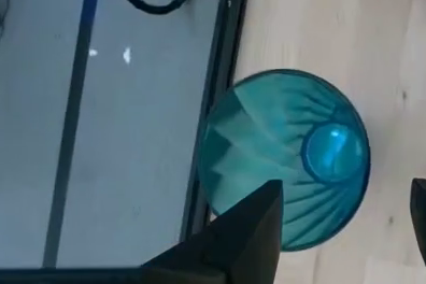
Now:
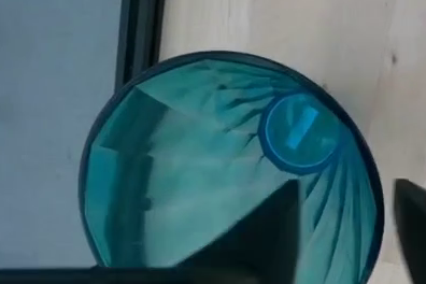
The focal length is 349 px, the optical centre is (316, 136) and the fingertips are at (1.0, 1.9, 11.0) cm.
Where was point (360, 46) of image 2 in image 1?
[378, 87]
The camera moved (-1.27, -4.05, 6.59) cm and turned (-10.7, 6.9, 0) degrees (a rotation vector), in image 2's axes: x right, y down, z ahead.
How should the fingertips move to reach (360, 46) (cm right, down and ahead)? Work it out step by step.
Same point in image 1: (378, 87)
Lens distortion: small
With the camera's turn undone = (378, 87) rotated by (10.7, -6.9, 0) degrees = (337, 19)
Disparity in y = 19 − 46 = -27 px
Pixels from centre = 19 − 136 = -117 px
Depth = (focal length × move down − pixels from centre × move ahead) ÷ disparity = (349 × (-4.05) − (-117) × 6.59) ÷ (-27) = (-1413.45 − (-771.03)) ÷ (-27) = -642.42 ÷ (-27) = 23.8 cm
Right of the camera = (x − centre x) × depth ÷ focal length = (360 − 316) × 23.8 ÷ 349 = 3.0 cm
Down from the camera = (y − centre y) × depth ÷ focal length = (46 − 136) × 23.8 ÷ 349 = -6.1 cm
Offset = (right, down, depth) − fingertips = (3.0, -6.1, 23.8) − (1.0, 1.9, 11.0) = (2.0, -8.0, 12.8) cm
Is that point where the fingertips would close? no
